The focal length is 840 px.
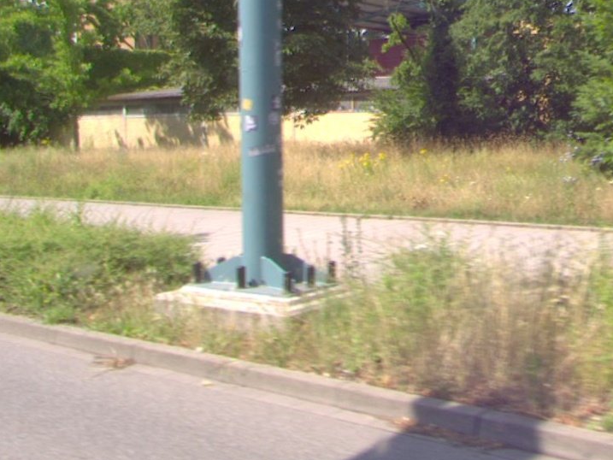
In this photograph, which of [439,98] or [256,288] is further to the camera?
[439,98]

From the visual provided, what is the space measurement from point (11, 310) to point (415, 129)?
23164mm

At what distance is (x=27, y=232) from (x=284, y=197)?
3208mm

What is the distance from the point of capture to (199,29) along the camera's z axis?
73.6 ft

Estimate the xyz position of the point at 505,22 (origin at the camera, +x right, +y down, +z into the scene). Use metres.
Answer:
(5.41, -5.48, 22.38)

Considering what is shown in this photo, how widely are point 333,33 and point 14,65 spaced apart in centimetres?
1221

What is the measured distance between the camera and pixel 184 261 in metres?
9.03

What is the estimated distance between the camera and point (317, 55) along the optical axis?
73.4 feet

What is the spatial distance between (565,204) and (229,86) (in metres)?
14.0

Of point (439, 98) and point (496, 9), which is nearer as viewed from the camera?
point (496, 9)

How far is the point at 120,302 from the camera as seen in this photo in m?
7.62

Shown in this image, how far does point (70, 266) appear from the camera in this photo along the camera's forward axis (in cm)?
798

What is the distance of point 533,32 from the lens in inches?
993

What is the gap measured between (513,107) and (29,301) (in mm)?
21841

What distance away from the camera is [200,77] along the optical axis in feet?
74.7

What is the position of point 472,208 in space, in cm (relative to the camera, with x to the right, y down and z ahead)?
(252, -30, 1270)

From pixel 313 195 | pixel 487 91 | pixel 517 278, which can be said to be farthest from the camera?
pixel 487 91

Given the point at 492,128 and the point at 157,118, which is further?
the point at 157,118

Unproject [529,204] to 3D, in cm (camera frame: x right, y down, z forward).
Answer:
(325, -33, 1207)

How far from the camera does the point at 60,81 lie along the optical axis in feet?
95.4

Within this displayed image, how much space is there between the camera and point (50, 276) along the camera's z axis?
7977 mm

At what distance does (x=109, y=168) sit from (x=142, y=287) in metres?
14.7

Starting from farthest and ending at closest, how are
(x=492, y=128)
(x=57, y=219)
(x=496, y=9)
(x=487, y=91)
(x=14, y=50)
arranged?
(x=14, y=50) → (x=487, y=91) → (x=492, y=128) → (x=496, y=9) → (x=57, y=219)
